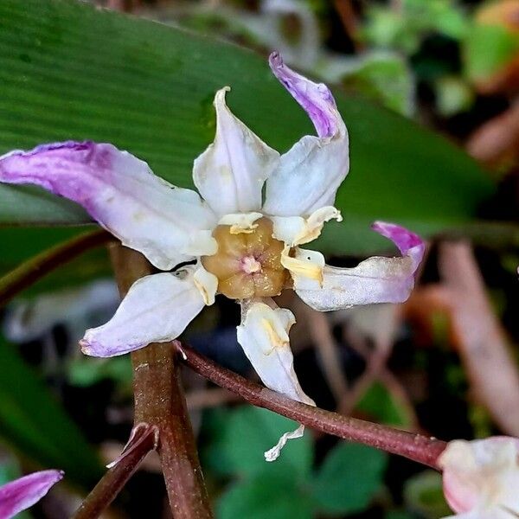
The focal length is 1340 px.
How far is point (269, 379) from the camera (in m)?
0.08
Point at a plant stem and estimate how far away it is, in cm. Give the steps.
Location: (320, 416)
Edges: (182, 359), (437, 460)
Span in pixels = sqrt((437 - 182)^2 + (460 - 359)^2) = 274 px
True span: about 1.5 cm
Depth = focal length * true span / span in pixels = 1340 * 1.5 / 274 = 7.3 cm
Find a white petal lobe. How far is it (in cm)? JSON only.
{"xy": [233, 164], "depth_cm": 8.1}
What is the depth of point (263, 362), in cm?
8.1
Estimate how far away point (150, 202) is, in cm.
7.8
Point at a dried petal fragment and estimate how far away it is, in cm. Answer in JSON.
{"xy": [272, 355], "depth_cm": 8.2}
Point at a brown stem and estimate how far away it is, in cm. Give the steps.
Location: (165, 406)
Edges: (118, 245), (194, 517)
Span in pixels = sqrt((194 - 118)^2 + (517 - 245)^2) = 282 px
True span: about 1.7 cm
Depth = focal length * true span / span in pixels = 1340 * 1.7 / 282 = 8.1 cm
